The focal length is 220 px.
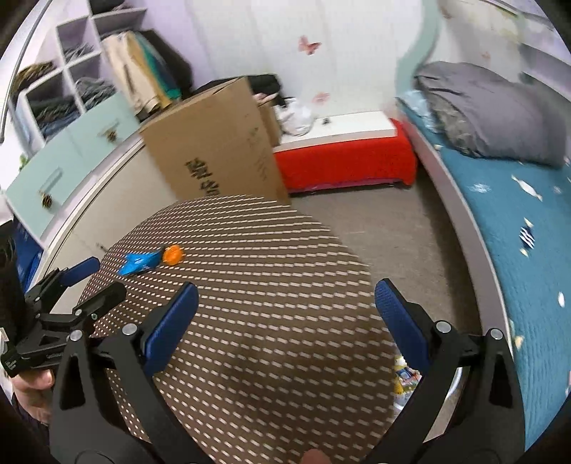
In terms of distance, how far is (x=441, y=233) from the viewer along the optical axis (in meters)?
0.935

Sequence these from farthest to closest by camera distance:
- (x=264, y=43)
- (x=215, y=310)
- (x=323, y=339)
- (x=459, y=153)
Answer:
1. (x=264, y=43)
2. (x=459, y=153)
3. (x=215, y=310)
4. (x=323, y=339)

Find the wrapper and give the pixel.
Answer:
[140, 263]

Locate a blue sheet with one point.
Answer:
(528,228)

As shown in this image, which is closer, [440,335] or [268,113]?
[440,335]

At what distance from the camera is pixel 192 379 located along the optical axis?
164 mm

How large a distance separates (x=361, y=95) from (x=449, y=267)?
1.104 meters

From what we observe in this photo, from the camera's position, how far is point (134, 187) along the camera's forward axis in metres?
0.775

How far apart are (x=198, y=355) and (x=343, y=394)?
0.483ft

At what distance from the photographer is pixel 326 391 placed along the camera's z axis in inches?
5.35

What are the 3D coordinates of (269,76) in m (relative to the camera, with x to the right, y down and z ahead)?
(-0.100, -0.821, 1.063)

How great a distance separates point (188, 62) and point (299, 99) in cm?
76.9

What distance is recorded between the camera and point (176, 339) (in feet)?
0.249

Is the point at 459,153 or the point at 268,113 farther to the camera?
the point at 268,113

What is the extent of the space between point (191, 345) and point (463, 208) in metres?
0.821

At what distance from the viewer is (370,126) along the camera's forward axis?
1073 mm

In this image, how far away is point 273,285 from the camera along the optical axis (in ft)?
0.738

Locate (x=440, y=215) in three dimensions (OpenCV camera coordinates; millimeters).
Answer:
(854, -29, 1004)

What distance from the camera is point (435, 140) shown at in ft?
2.576
